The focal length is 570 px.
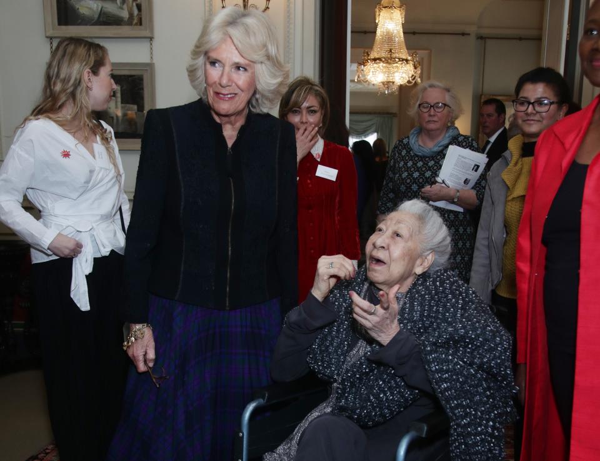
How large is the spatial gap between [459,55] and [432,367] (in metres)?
9.43

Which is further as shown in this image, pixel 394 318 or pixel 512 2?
pixel 512 2

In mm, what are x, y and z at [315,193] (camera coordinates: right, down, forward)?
(79, -189, 2967)

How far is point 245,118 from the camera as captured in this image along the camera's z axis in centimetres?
188

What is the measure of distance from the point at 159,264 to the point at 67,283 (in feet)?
2.94

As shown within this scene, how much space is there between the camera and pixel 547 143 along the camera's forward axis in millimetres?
1795

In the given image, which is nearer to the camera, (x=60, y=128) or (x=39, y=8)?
(x=60, y=128)

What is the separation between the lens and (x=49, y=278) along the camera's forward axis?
247cm

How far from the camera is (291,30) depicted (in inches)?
172

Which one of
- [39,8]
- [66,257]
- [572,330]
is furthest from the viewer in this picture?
[39,8]

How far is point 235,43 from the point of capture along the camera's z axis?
1.74m

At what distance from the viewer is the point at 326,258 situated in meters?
1.85

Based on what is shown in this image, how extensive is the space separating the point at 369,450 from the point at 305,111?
1.80 meters

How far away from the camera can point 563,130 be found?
1733 millimetres

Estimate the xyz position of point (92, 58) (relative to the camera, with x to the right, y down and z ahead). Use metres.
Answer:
(-0.90, -0.75, 2.50)

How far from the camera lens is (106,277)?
8.37 feet

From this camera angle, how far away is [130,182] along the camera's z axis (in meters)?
4.56

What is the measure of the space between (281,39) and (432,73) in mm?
6413

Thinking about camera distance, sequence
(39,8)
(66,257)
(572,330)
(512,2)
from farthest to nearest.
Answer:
(512,2), (39,8), (66,257), (572,330)

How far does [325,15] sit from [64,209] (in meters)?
2.74

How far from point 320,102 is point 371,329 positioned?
5.41 ft

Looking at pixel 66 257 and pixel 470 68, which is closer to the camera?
pixel 66 257

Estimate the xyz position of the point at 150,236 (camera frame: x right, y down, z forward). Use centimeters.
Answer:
(-45, 2, 173)
